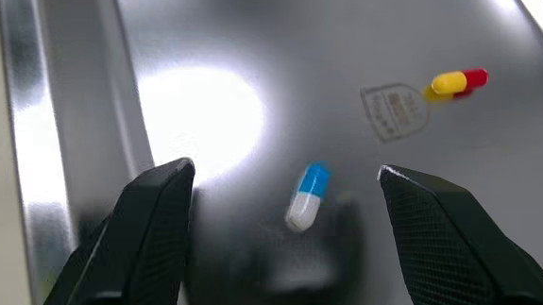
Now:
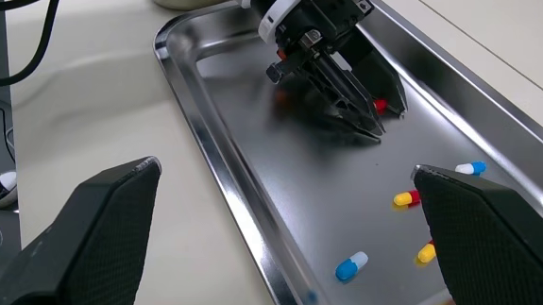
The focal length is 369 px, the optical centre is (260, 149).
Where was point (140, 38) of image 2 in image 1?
out of view
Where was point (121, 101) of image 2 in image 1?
out of view
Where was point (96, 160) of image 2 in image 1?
out of view
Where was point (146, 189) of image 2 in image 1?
on the gripper
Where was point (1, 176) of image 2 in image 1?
out of view
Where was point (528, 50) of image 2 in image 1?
out of view
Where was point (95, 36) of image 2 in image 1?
out of view
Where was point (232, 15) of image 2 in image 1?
out of view
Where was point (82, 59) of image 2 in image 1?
out of view
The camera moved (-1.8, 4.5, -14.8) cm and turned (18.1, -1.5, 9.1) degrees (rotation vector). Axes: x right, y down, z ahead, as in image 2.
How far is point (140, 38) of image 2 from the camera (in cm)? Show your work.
In image 1: out of view, so can't triangulate
Depth ≈ 33.6 cm
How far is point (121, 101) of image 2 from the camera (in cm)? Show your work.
In image 1: out of view, so can't triangulate
Depth ≈ 28.7 cm
